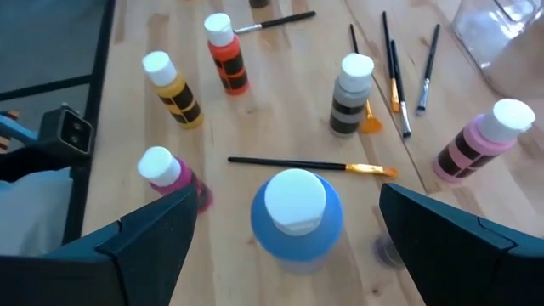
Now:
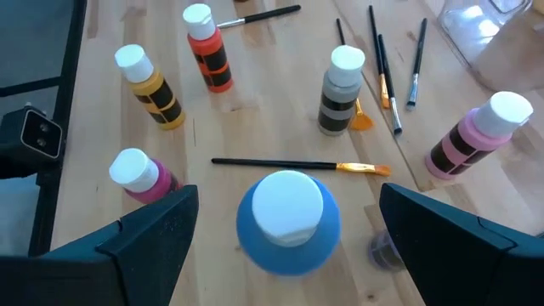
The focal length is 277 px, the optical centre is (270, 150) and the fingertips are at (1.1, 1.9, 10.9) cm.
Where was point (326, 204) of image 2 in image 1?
[329, 200]
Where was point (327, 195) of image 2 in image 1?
[332, 193]
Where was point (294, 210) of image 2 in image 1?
[301, 203]
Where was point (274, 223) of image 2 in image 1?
[283, 214]
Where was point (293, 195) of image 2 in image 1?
[300, 191]
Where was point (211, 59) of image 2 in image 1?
[229, 64]
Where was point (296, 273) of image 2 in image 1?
[302, 259]
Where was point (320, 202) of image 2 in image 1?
[323, 198]
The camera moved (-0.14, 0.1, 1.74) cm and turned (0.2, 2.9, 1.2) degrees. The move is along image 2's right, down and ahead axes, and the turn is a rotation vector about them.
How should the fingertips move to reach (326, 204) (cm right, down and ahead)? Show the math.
Same point in image 1: (329, 200)
Lens distortion: small
Corrected for the turn = (329, 200) rotated by (-0.2, -2.9, -1.2) degrees = (316, 199)
Shift in x = 316 - 326 = -10 px
Pixels from centre = 316 - 270 = 46 px
Depth = (focal length · move right - pixels from centre · move ahead) / shift = (277 · (-0.14) - 46 · 1.74) / (-10) = (-38.78 - 80.04) / (-10) = -118.82 / (-10) = 11.9 cm
Right of the camera = (x - centre x) · depth / focal length = (326 - 270) · 11.9 / 277 = 2.4 cm
Down from the camera = (y - centre y) · depth / focal length = (204 - 150) · 11.9 / 277 = 2.3 cm
Offset = (right, down, depth) - fingertips = (2.4, 2.3, 11.9) - (1.1, 1.9, 10.9) = (1.3, 0.4, 1.0) cm
Would the fingertips close on that exact spot? maybe
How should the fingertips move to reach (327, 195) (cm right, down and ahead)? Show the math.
Same point in image 1: (332, 193)
Lens distortion: small
Corrected for the turn = (332, 193) rotated by (-0.2, -2.9, -1.2) degrees = (318, 192)
Shift in x = 318 - 327 = -9 px, too small to triangulate
Estimated depth ≈ 12.9 cm
Right of the camera = (x - centre x) · depth / focal length = (327 - 270) · 12.9 / 277 = 2.7 cm
Down from the camera = (y - centre y) · depth / focal length = (195 - 150) · 12.9 / 277 = 2.1 cm
Offset = (right, down, depth) - fingertips = (2.7, 2.1, 12.9) - (1.1, 1.9, 10.9) = (1.6, 0.2, 2.0) cm
Would the fingertips close on that exact spot? no
